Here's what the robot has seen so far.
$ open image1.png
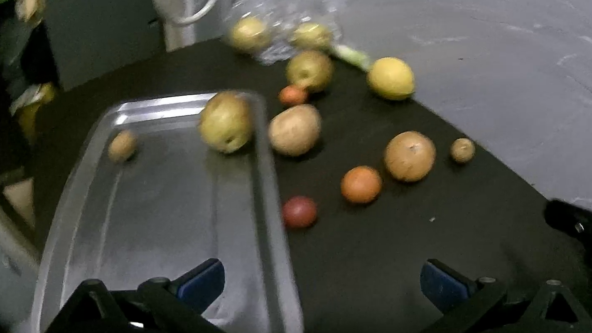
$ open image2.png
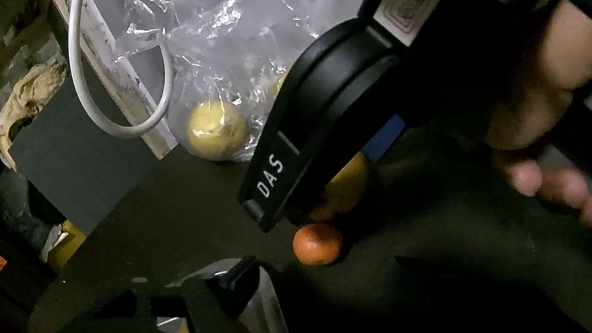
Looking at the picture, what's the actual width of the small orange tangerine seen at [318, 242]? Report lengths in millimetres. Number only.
29

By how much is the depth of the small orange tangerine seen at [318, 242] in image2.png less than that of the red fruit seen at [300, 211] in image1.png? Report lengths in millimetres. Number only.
57

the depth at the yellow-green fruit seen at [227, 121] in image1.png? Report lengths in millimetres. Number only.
257

